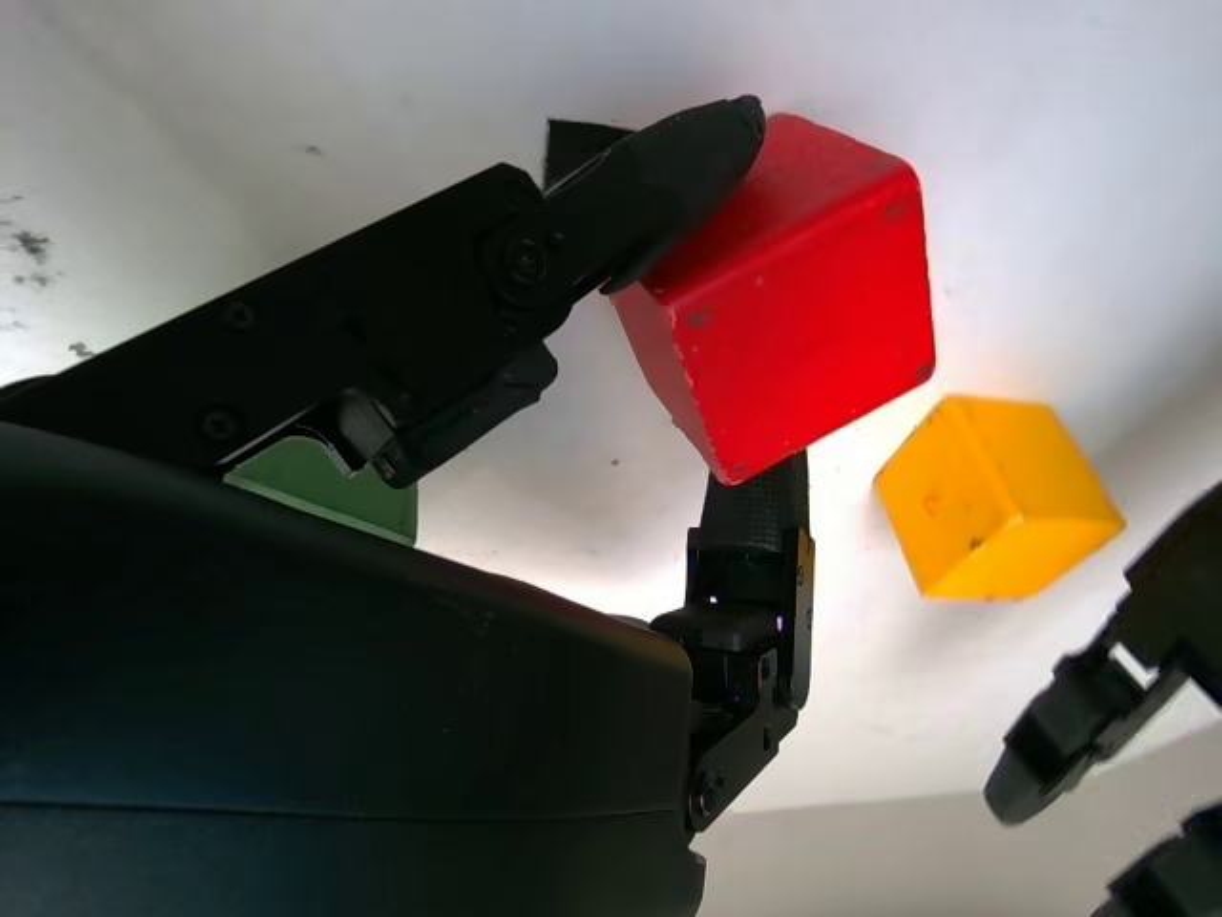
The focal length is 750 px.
Prompt: Jaw opening for the yellow block located at (995, 501)?
Response: 6.4 cm

